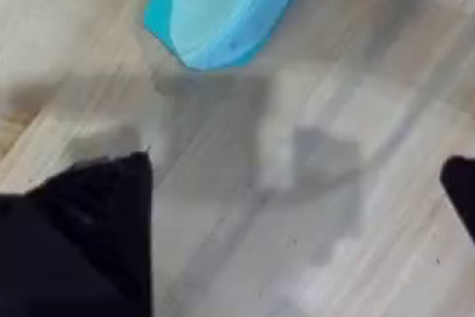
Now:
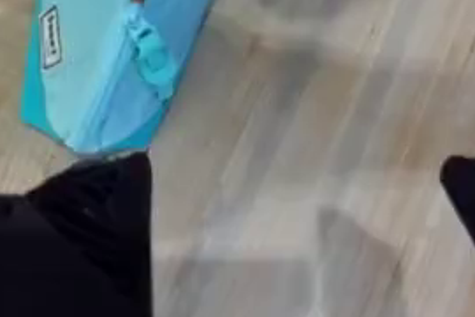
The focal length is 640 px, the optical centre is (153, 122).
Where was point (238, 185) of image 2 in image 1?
[317, 114]
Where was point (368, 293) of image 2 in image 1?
[404, 222]
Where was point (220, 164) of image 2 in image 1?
[306, 93]
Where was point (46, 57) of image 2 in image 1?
out of view
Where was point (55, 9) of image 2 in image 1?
out of view
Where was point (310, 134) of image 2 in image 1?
[390, 80]
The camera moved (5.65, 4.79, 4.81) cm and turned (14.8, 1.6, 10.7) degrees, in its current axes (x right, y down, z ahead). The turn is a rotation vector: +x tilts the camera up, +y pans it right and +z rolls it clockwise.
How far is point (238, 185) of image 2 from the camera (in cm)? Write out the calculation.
Match in image 1: (317, 114)
Lens distortion: small
With the camera's turn undone = (317, 114) rotated by (-14.8, -1.6, -10.7) degrees = (313, 251)
Disparity in x = 313 - 238 = 75 px
Pixels from centre = 313 - 153 = 160 px
Depth = (focal length × move right - pixels from centre × move ahead) / disparity = (640 × 5.65 - 160 × 4.81) / 75 = (3616 - 769.6) / 75 = 2846.4 / 75 = 38.0 cm
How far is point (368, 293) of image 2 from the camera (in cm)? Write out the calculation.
Match in image 1: (404, 222)
Lens distortion: small
With the camera's turn undone = (404, 222) rotated by (-14.8, -1.6, -10.7) degrees = (431, 348)
Disparity in x = 431 - 368 = 63 px
Pixels from centre = 431 - 153 = 278 px
Depth = (focal length × move right - pixels from centre × move ahead) / disparity = (640 × 5.65 - 278 × 4.81) / 63 = (3616 - 1337.18) / 63 = 2278.82 / 63 = 36.2 cm
